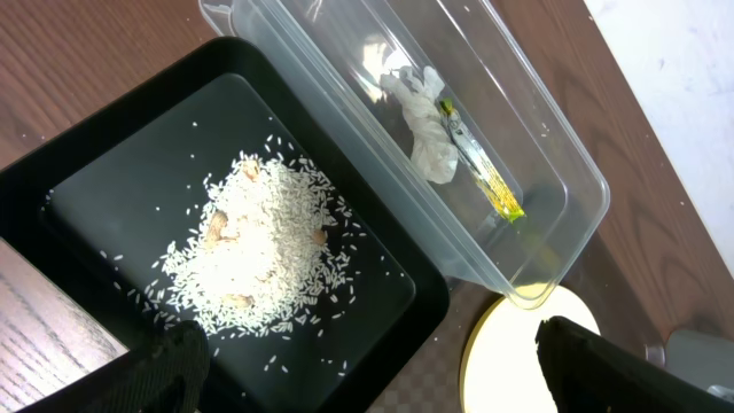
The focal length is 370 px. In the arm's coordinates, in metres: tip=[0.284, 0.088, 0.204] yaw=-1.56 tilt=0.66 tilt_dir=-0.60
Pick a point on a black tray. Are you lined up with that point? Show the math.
Black tray: pixel (118, 168)
Going straight down, the gripper lands at: (256, 267)
Error right in the image ~ -0.095 m
Error up in the image ~ 0.071 m
Image right, in the arm's axes = (cos(yaw), sin(yaw)) = (cos(-1.56), sin(-1.56)) = (0.011, -1.000)
Image up, in the arm's axes = (-sin(yaw), cos(yaw)) = (1.000, 0.011)
Move = error right * image right + error up * image up = -0.095 * (0.011, -1.000) + 0.071 * (1.000, 0.011) = (0.070, 0.096) m
Target = tip + move = (0.284, 0.088) + (0.070, 0.096) = (0.354, 0.184) m
Distance to move = sqrt(0.070**2 + 0.096**2) = 0.119 m
Lined up (within 0.02 m)? 0.119 >= 0.02, so no
